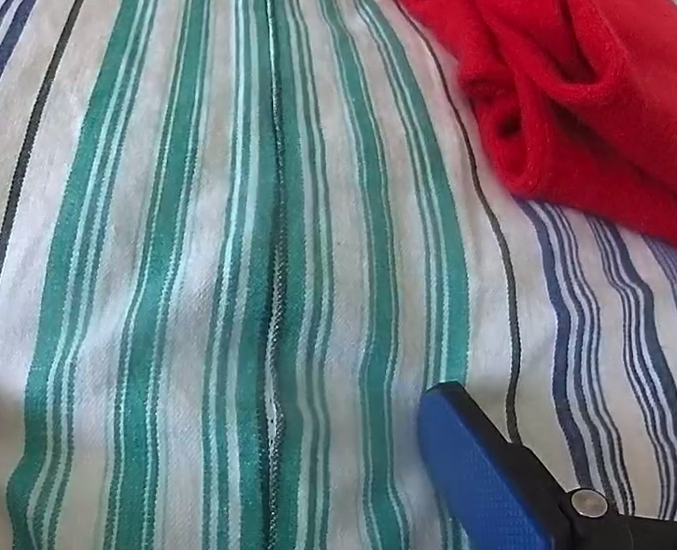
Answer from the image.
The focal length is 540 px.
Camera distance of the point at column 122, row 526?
About 71 mm.
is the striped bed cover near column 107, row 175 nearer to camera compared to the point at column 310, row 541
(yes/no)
No.
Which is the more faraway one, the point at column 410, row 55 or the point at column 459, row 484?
The point at column 410, row 55.
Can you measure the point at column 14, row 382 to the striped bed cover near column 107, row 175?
About 47 mm.
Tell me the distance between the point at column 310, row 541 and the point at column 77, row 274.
About 62 mm.
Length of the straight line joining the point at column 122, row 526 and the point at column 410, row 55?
About 157 mm.
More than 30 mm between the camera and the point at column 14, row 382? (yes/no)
Yes.
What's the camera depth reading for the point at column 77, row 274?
About 89 mm.
